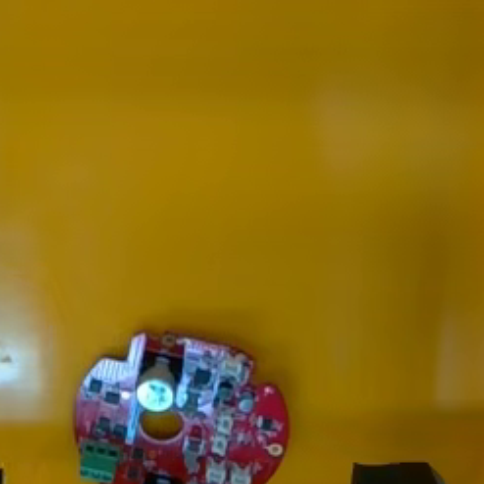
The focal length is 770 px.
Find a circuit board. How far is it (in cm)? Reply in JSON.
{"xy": [179, 439], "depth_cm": 32.7}
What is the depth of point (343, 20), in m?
0.28
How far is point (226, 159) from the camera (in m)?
0.29
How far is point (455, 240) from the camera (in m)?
0.32
